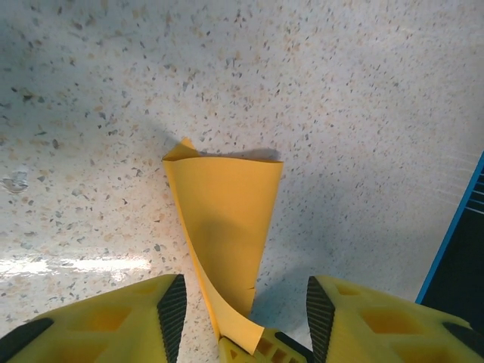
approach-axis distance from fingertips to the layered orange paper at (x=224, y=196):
8.5 cm
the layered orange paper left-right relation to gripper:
Left
